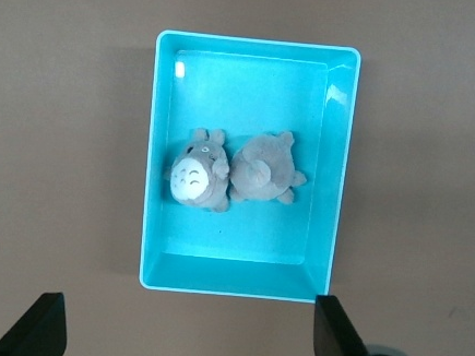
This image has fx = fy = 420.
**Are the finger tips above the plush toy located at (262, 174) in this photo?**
no

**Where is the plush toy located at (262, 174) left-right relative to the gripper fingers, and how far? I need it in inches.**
right by 2.6 in

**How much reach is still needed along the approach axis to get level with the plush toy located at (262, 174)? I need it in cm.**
35.8 cm

